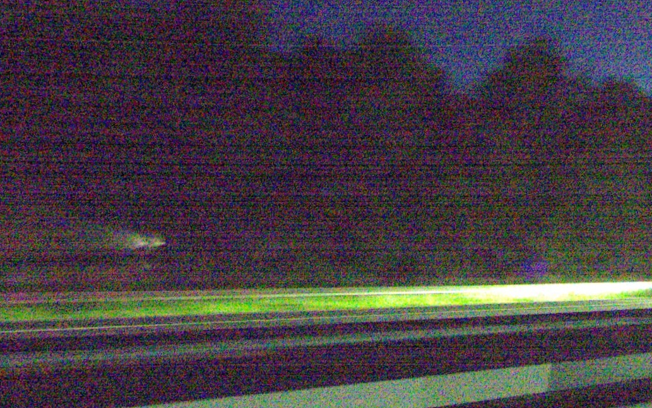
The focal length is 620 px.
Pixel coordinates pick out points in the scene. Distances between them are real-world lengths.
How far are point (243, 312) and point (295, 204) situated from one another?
25.7ft

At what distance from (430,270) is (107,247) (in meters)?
14.9

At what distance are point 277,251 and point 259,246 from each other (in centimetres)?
81

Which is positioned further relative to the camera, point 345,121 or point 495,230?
point 495,230

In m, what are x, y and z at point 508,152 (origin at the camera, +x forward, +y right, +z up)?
(35.77, 10.64, 2.89)

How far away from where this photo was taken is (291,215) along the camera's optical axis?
28279 mm

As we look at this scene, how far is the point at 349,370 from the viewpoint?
4.74 m

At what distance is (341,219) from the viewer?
2983 cm

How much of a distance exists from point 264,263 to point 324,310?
5.60 meters

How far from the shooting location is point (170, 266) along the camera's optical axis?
25.2m

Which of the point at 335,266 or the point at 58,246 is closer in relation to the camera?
the point at 58,246

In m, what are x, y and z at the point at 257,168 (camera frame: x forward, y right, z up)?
(29.75, -3.14, 1.58)

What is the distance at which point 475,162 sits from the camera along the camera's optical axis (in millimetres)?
32693

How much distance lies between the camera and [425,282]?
2947 cm

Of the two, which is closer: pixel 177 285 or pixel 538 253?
pixel 177 285

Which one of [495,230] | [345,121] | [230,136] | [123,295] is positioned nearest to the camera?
[123,295]

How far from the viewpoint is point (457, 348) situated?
6.09 metres

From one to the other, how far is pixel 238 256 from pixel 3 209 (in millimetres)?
8737

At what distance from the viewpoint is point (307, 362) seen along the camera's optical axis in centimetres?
539

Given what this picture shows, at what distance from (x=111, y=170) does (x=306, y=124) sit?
10812 millimetres

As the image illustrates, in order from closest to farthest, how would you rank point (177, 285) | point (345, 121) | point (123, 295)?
point (123, 295)
point (177, 285)
point (345, 121)

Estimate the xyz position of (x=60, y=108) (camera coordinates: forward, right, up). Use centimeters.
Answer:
(2490, -1003, 341)

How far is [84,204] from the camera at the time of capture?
24391mm
